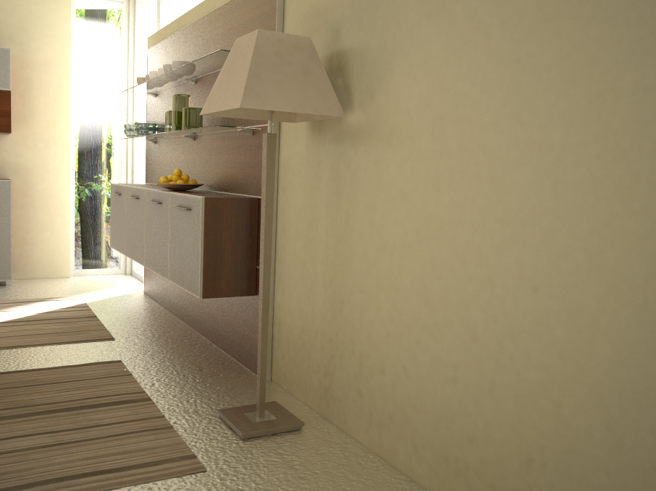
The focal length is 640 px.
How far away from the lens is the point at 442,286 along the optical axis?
7.75 feet

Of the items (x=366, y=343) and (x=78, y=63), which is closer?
(x=366, y=343)

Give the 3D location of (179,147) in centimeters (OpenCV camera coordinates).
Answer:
(-116, -77, 498)

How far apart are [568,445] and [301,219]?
5.89 ft

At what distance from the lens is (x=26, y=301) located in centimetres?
542

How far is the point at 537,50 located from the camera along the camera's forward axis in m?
1.96

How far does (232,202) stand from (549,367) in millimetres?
2132

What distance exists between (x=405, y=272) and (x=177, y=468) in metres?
1.19

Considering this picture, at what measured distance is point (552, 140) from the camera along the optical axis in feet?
6.29

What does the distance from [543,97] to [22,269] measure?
591 cm

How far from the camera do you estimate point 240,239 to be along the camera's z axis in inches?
144

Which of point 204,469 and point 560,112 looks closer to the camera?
point 560,112

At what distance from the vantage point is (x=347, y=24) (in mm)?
2896

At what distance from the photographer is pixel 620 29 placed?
171 cm

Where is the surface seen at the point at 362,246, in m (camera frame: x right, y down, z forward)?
(0.15, 0.00, 2.82)

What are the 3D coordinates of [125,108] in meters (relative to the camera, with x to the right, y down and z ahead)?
(-2.19, -1.49, 6.88)

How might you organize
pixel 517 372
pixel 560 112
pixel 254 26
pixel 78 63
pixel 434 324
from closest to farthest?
pixel 560 112, pixel 517 372, pixel 434 324, pixel 254 26, pixel 78 63

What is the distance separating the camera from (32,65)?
6.29 m

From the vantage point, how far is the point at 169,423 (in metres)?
2.98

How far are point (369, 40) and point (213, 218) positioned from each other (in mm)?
1358

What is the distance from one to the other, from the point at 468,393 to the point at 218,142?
103 inches

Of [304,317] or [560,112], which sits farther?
[304,317]

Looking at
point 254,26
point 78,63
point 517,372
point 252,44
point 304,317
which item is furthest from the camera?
point 78,63
